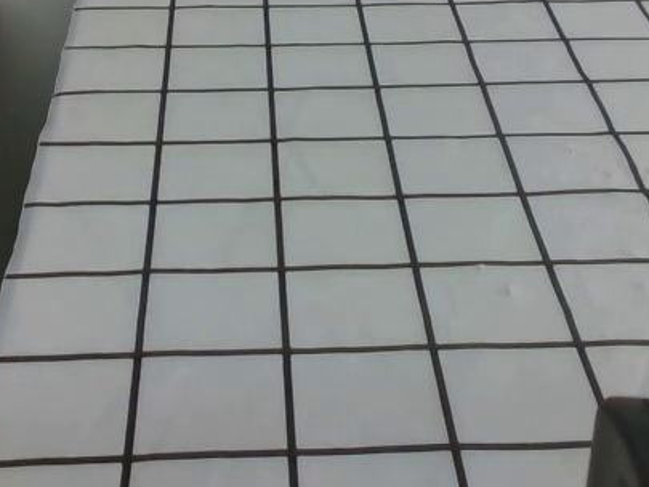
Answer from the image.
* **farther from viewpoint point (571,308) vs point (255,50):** Point (255,50)
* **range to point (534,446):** 31.5cm
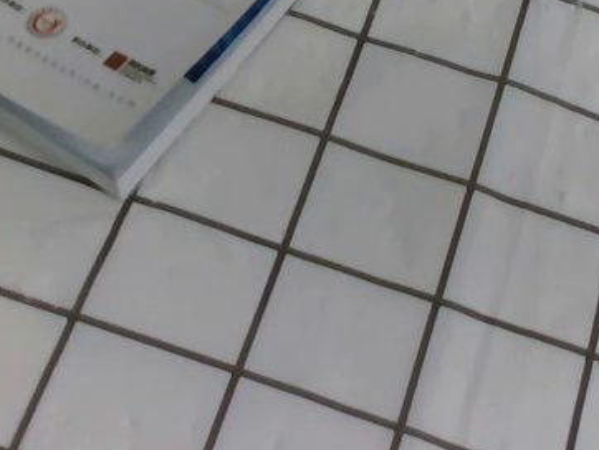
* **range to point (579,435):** 28.0cm
